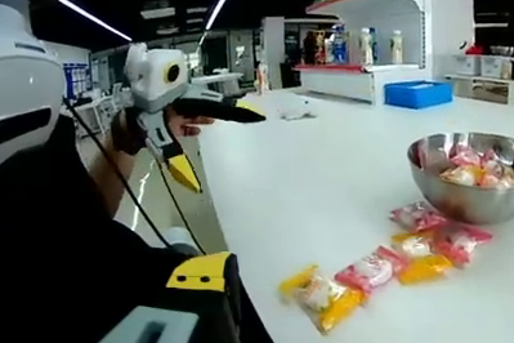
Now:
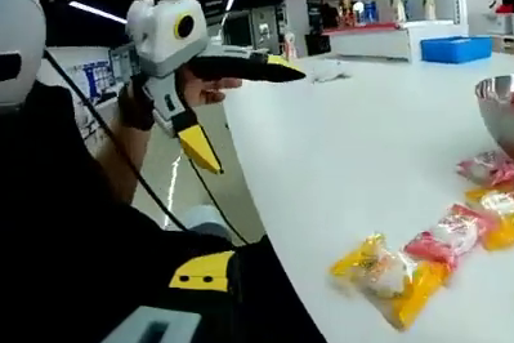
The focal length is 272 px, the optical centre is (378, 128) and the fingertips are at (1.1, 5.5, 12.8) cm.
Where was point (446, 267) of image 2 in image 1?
[363, 293]
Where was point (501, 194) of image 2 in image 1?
[419, 240]
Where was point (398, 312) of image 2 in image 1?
[322, 321]
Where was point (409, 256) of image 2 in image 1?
[337, 282]
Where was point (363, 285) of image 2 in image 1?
[300, 300]
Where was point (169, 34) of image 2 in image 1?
[160, 78]
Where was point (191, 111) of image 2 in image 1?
[177, 142]
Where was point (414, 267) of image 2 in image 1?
[338, 290]
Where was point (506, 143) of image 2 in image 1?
[432, 198]
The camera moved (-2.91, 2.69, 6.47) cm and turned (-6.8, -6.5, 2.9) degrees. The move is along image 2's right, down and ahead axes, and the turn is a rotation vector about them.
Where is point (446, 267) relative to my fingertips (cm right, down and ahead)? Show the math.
Match in image 1: (363, 293)
Lens distortion: too large to triangulate
Estimated depth ≈ 17.1 cm
Right of the camera ≈ 4.8 cm
Down from the camera ≈ 9.8 cm
Offset = (right, down, depth) − fingertips = (4.8, 9.8, 17.1) − (1.1, 5.5, 12.8) = (3.7, 4.3, 4.3) cm
Between the fingers? no
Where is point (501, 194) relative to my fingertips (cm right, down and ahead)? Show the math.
Match in image 1: (419, 240)
Lens distortion: too large to triangulate
Estimated depth ≈ 22.5 cm
Right of the camera ≈ 11.2 cm
Down from the camera ≈ 5.9 cm
Offset = (right, down, depth) − fingertips = (11.2, 5.9, 22.5) − (1.1, 5.5, 12.8) = (10.1, 0.4, 9.7) cm
Between the fingers? no
